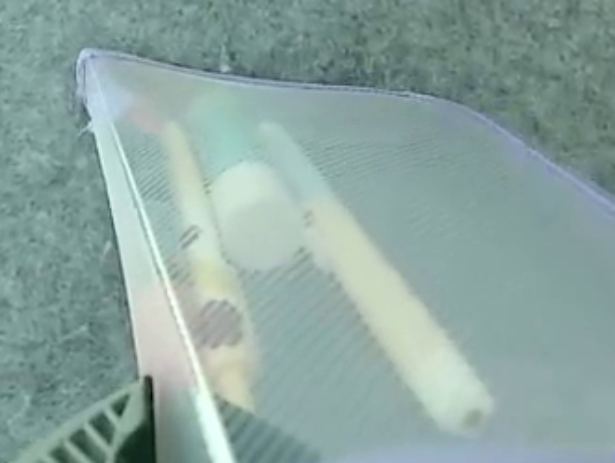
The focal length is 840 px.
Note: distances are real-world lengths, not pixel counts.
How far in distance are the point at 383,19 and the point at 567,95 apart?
0.07 m

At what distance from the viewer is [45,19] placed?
0.23 metres

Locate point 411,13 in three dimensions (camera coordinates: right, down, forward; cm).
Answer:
(3.0, -6.4, 25.8)

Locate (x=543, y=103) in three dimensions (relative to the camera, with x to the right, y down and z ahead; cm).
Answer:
(7.3, -4.0, 27.6)

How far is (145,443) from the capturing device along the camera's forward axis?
122 mm

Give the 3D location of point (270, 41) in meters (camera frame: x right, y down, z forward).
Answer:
(-0.011, -0.055, 0.250)

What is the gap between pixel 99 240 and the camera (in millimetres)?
241

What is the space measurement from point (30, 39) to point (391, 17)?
0.344 ft

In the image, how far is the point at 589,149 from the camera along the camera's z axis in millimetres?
284

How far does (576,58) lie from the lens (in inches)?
10.95

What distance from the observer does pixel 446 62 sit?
264mm

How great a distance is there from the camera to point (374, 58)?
25.7cm

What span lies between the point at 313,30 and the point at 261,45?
16mm

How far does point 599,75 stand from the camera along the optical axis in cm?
28.2

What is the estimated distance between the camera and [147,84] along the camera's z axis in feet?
0.77
